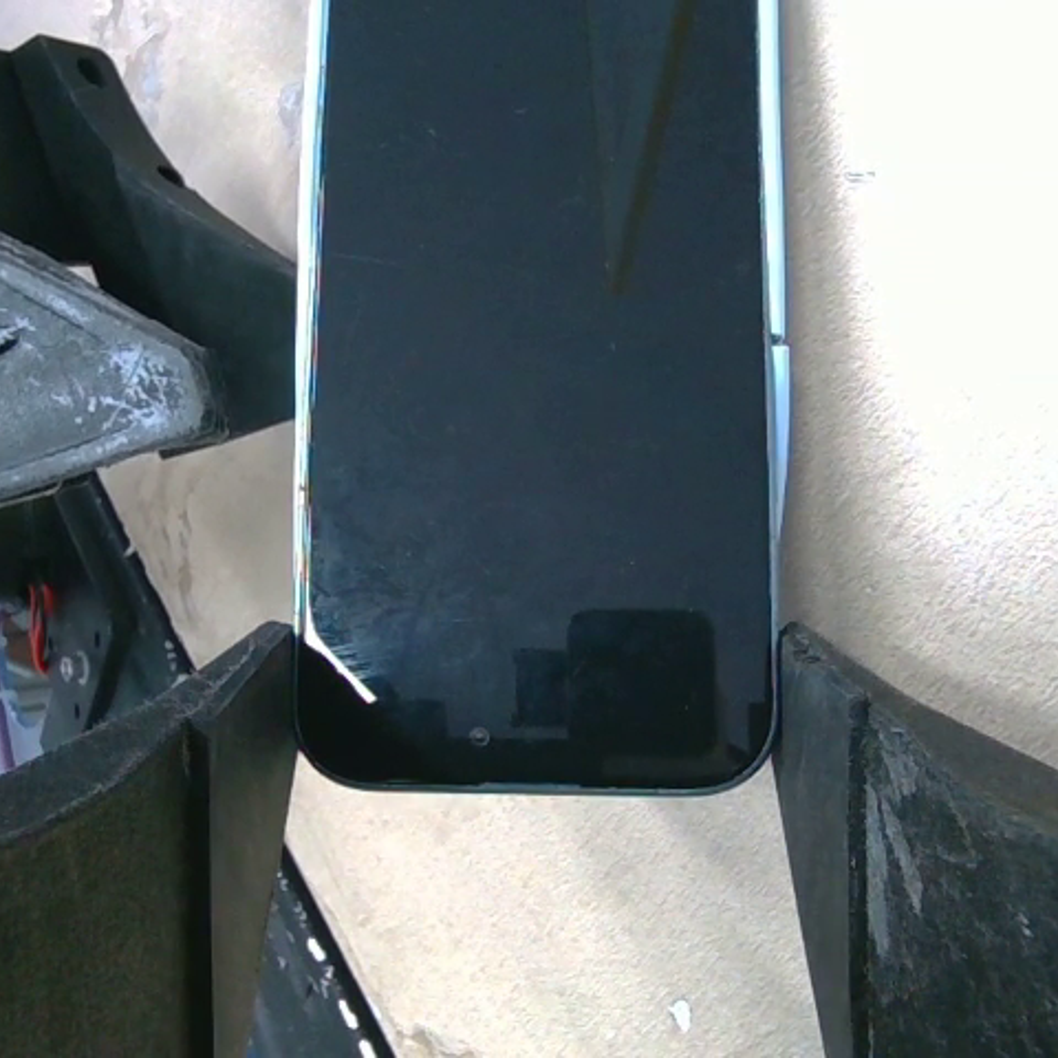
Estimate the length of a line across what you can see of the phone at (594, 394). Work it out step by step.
Real span ≈ 7.1 cm
Endpoints: (299, 391), (770, 396)
Span in pixels = √((770 - 299)² + (396 - 391)²) = 471 px
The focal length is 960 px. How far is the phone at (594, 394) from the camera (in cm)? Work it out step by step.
Depth = focal length × real span / span in pixels = 960 × 7.1 / 471 = 14.5 cm
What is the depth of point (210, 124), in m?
0.310
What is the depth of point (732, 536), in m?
0.139
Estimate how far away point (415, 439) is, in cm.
14.4
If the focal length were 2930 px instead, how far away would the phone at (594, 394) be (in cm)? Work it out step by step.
Depth = focal length × real span / span in pixels = 2930 × 7.1 / 471 = 44.2 cm
